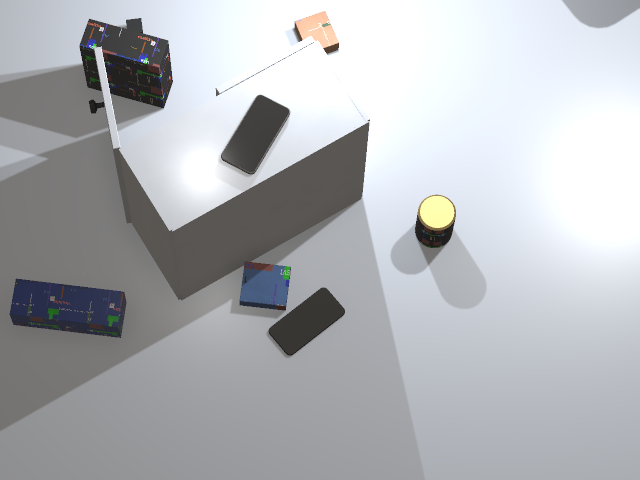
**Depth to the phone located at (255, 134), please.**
4.1 m

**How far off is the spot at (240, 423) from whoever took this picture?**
4.3 m

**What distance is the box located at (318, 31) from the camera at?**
4.6 m

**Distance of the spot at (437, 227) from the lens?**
4.3 m

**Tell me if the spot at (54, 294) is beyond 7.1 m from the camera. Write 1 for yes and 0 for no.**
0

